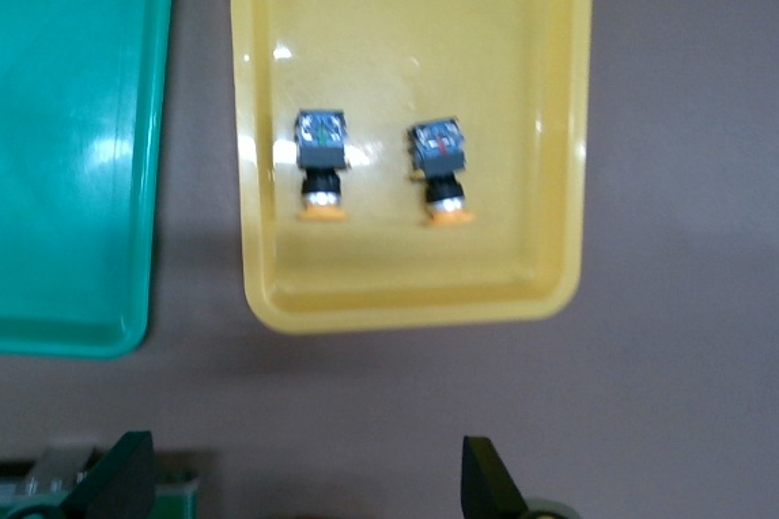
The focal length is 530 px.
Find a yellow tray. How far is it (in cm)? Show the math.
Position in the image: (400, 27)
Opposite edges: (238, 131), (583, 131)
Size in pixels = 583 - 238 = 345 px
Actual size: about 26.3 cm
Distance from the camera = focal length * actual size / size in pixels = 530 * 26.3 / 345 = 40.4 cm
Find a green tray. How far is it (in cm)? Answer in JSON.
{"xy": [40, 25], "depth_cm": 36.3}
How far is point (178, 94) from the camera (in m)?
0.384
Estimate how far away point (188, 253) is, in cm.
39.9
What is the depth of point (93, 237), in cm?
38.5
